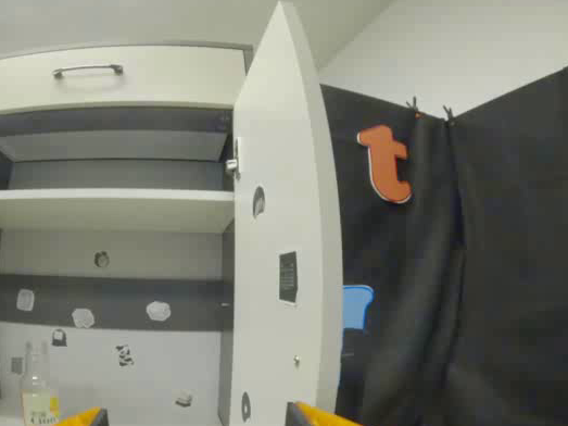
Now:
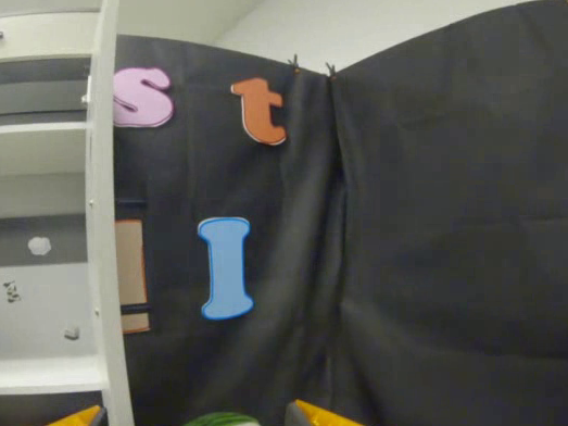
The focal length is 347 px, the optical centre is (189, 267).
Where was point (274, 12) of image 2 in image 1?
[373, 45]
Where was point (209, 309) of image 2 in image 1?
hidden
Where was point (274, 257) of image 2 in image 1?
[393, 325]
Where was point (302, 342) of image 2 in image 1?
[405, 410]
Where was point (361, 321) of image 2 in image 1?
[462, 389]
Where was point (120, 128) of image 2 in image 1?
hidden
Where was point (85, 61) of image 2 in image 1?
[223, 112]
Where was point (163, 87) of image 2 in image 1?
hidden
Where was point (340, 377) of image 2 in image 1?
out of view
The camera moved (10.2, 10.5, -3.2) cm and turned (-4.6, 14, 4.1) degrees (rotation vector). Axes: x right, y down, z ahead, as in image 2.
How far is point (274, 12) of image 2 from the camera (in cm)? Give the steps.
Same point in image 1: (373, 45)
Lens distortion: too large to triangulate
Depth by eye ≈ 144.2 cm
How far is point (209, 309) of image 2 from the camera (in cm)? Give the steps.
Same point in image 1: hidden, so can't triangulate
Depth by eye ≈ 88.9 cm
